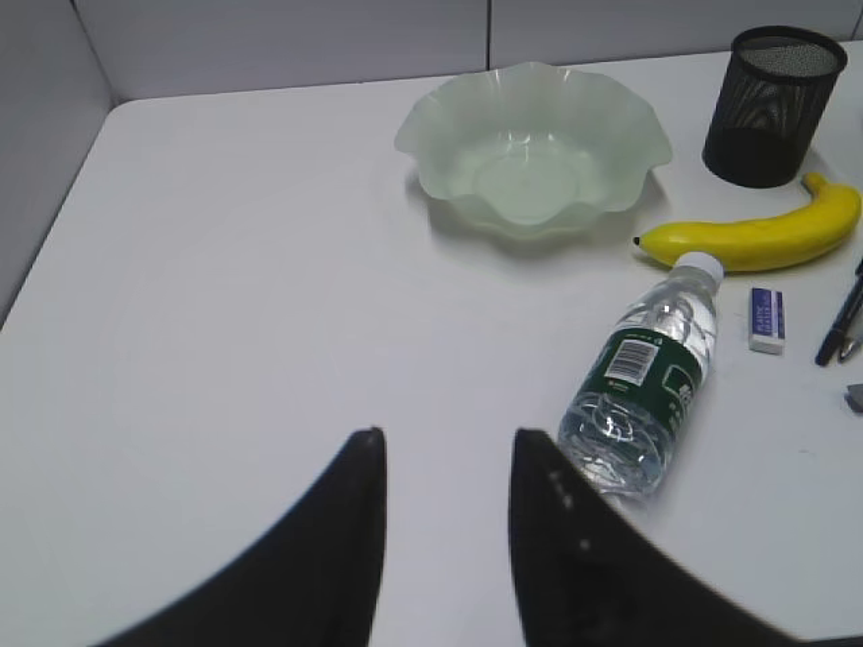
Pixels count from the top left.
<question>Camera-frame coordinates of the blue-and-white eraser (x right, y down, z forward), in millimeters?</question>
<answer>[225, 4, 452]</answer>
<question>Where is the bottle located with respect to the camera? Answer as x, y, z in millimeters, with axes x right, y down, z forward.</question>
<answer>[99, 62, 344]</answer>
